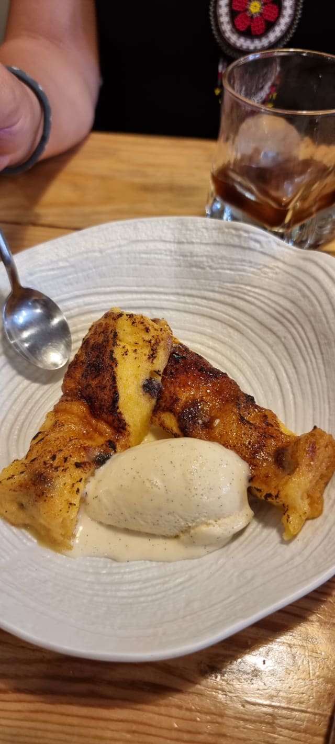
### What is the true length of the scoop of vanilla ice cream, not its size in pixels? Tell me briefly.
About 2.8 inches, I think.

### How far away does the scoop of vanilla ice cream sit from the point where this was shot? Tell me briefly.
Depth: 11.4 inches.

